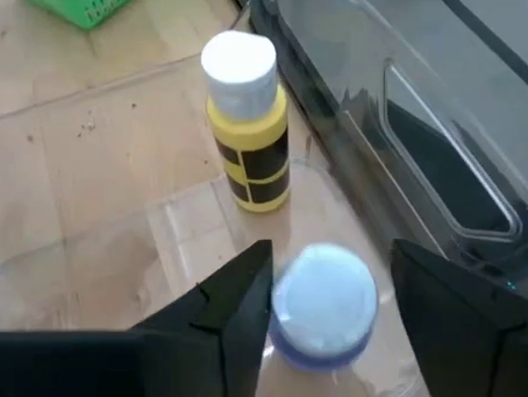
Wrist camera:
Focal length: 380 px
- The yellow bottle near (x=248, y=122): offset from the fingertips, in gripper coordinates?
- 2.9 centimeters left / 2.8 centimeters up / 5.1 centimeters forward.
